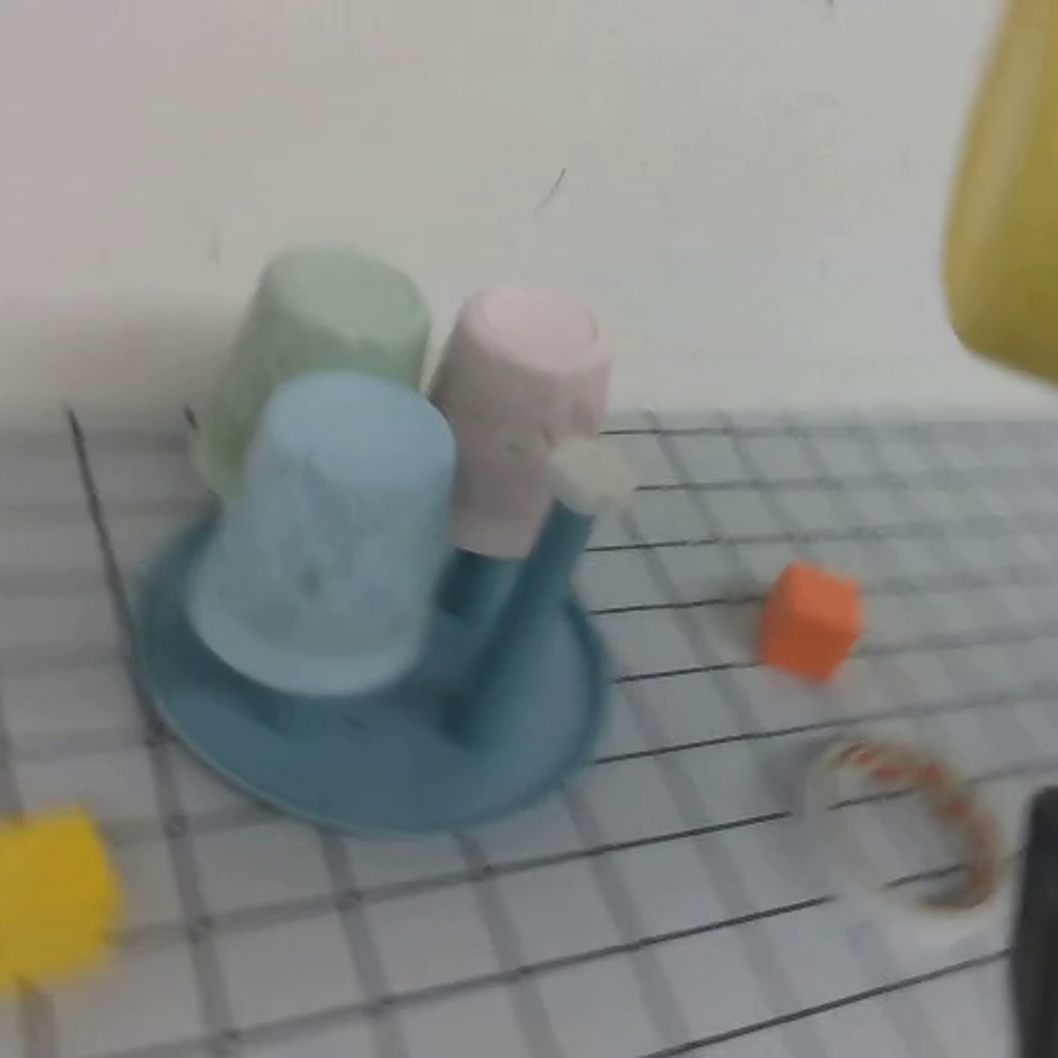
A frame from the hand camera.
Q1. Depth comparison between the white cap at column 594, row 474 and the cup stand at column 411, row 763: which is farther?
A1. The farther one is the cup stand.

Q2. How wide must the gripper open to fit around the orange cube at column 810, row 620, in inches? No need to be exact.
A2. My estimate is 2 inches.

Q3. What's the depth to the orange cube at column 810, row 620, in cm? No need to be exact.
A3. The camera is 60 centimetres from the orange cube at column 810, row 620.

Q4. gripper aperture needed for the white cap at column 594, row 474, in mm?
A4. About 28 millimetres.

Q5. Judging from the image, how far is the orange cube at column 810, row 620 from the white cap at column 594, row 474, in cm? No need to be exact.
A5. Roughly 20 centimetres in a straight line.

